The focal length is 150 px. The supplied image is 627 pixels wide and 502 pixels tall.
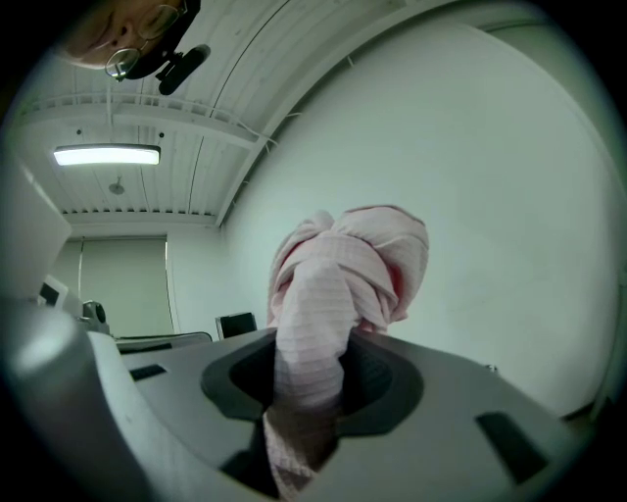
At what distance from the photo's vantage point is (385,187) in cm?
68.5

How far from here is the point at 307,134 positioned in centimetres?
106.5

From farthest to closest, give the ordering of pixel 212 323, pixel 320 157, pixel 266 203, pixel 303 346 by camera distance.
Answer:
pixel 212 323, pixel 266 203, pixel 320 157, pixel 303 346

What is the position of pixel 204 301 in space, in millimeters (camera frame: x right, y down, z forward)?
(-1846, 824, 2081)

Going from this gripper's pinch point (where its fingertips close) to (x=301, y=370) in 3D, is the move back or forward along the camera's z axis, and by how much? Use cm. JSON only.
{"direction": "back", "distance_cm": 3.3}

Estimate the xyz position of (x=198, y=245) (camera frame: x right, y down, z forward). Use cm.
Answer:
(-208.1, -12.2, 225.8)

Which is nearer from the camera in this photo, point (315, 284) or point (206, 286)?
point (315, 284)

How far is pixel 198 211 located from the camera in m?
2.285

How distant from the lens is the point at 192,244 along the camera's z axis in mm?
2193

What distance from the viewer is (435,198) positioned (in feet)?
1.716

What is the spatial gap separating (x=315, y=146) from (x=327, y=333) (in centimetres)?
126.6

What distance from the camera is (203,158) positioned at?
1.379m

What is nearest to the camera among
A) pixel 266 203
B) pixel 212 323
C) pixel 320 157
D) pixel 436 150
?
pixel 436 150

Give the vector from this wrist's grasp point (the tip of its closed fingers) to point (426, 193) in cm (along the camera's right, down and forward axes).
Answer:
(51.4, -31.8, 44.2)

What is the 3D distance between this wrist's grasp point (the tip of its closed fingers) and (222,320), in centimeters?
187.5

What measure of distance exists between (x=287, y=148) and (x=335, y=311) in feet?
5.160

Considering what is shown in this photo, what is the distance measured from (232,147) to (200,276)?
6.795ft

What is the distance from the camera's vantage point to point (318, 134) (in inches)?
38.53

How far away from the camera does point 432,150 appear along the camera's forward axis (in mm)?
503

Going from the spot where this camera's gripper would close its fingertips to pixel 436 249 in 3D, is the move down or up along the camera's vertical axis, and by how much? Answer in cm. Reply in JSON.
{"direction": "up", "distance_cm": 6.5}

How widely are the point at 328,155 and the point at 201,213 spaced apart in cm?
268.2

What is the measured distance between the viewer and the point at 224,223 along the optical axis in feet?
8.274

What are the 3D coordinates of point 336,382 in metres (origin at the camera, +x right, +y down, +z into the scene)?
(0.014, 0.083, 0.076)

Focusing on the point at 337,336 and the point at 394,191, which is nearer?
the point at 337,336

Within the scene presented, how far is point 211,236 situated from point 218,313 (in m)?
1.399

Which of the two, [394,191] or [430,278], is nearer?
[430,278]

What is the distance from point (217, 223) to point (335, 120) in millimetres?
2622
